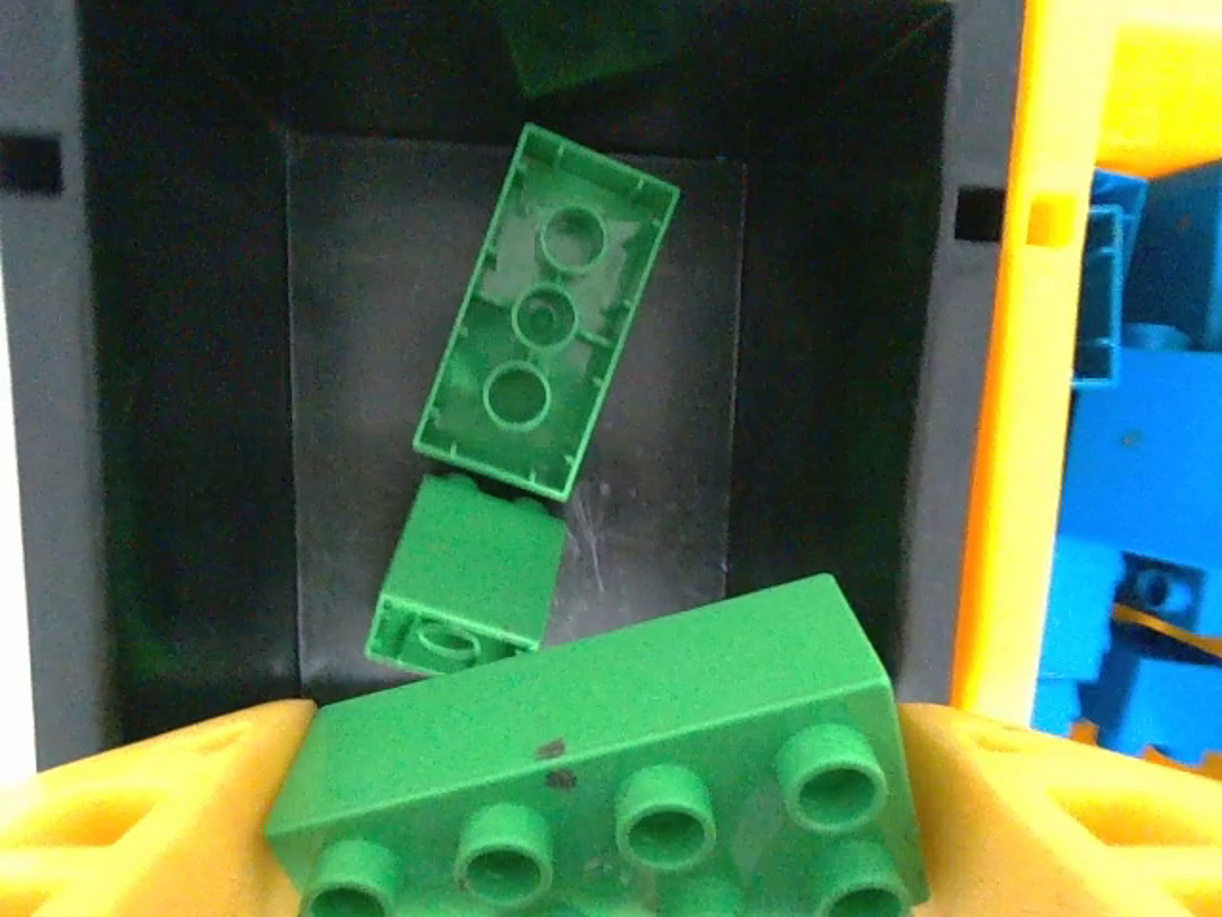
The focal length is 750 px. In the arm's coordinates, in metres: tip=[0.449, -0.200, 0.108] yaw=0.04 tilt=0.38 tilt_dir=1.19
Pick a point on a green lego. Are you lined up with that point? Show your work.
Green lego: pixel (464, 600)
Going straight down, the gripper lands at: (606, 744)
Error right in the picture: about -0.018 m
Error up in the picture: about 0.004 m
Picture right, in the arm's axes = (cos(yaw), sin(yaw)) = (cos(0.04), sin(0.04)) = (0.999, 0.040)
Picture up, in the arm's axes = (-sin(yaw), cos(yaw)) = (-0.040, 0.999)
Move = error right * picture right + error up * picture up = -0.018 * (0.999, 0.040) + 0.004 * (-0.040, 0.999) = (-0.018, 0.003) m
Goal = tip + move = (0.449, -0.200) + (-0.018, 0.003) = (0.431, -0.197) m
Distance to move = sqrt((-0.018)^2 + 0.003^2) = 0.018 m
Lined up (within 0.02 m)? 0.018 < 0.02, so yes
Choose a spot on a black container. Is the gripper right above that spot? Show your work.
Black container: pixel (249, 195)
Going straight down, the gripper lands at: (606, 744)
Error right in the picture: about -0.054 m
Error up in the picture: about 0.078 m
Picture right, in the arm's axes = (cos(yaw), sin(yaw)) = (cos(0.04), sin(0.04)) = (0.999, 0.040)
Picture up, in the arm's axes = (-sin(yaw), cos(yaw)) = (-0.040, 0.999)
Move = error right * picture right + error up * picture up = -0.054 * (0.999, 0.040) + 0.078 * (-0.040, 0.999) = (-0.057, 0.076) m
Goal = tip + move = (0.449, -0.200) + (-0.057, 0.076) = (0.392, -0.124) m
Distance to move = sqrt((-0.057)^2 + 0.076^2) = 0.095 m
Lined up (within 0.02 m)? 0.095 >= 0.02, so no
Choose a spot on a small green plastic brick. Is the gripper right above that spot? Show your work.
Small green plastic brick: pixel (579, 220)
Going straight down, the gripper lands at: (606, 744)
Error right in the picture: about 0.006 m, after correcting for the viewing angle (in raw pixels, the point is left of the landing spot)
Error up in the picture: about 0.076 m
Picture right, in the arm's axes = (cos(yaw), sin(yaw)) = (cos(0.04), sin(0.04)) = (0.999, 0.040)
Picture up, in the arm's axes = (-sin(yaw), cos(yaw)) = (-0.040, 0.999)
Move = error right * picture right + error up * picture up = 0.006 * (0.999, 0.040) + 0.076 * (-0.040, 0.999) = (0.003, 0.076) m
Goal = tip + move = (0.449, -0.200) + (0.003, 0.076) = (0.452, -0.124) m
Distance to move = sqrt(0.003^2 + 0.076^2) = 0.076 m
Lined up (within 0.02 m)? 0.076 >= 0.02, so no
